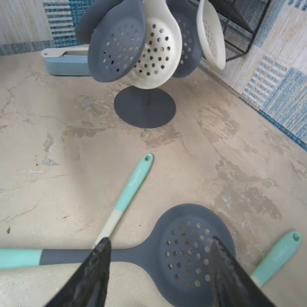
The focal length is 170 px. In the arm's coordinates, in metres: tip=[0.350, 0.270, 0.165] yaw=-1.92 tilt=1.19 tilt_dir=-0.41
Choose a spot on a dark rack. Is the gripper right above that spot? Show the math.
Dark rack: pixel (144, 106)
Spot straight below the gripper: (142, 285)
Offset right in the image ~ -0.019 m
Offset up in the image ~ 0.305 m
Image right, in the arm's axes = (cos(yaw), sin(yaw)) = (cos(-1.92), sin(-1.92)) = (-0.342, -0.940)
Image up, in the arm's axes = (-sin(yaw), cos(yaw)) = (0.940, -0.342)
Move = offset right * image right + offset up * image up = -0.019 * (-0.342, -0.940) + 0.305 * (0.940, -0.342) = (0.293, -0.086) m
Goal = tip + move = (0.350, 0.270) + (0.293, -0.086) = (0.643, 0.184) m
Length of the move = sqrt(0.293**2 + (-0.086)**2) = 0.305 m
Lined up (within 0.02 m)? 0.305 >= 0.02, so no
